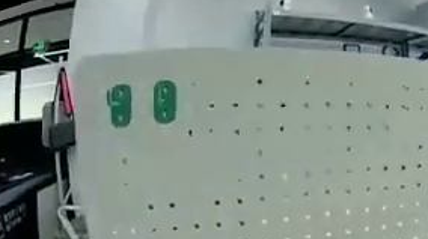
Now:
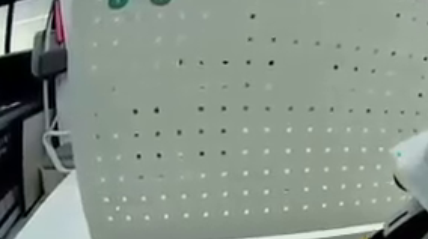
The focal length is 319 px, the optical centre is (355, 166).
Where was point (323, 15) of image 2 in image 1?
[330, 120]
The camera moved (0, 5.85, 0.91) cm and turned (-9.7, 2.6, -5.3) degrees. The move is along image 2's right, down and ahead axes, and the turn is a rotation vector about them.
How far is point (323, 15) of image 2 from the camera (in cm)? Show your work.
Same point in image 1: (330, 120)
Lens distortion: too large to triangulate
Depth by eye ≈ 33.6 cm
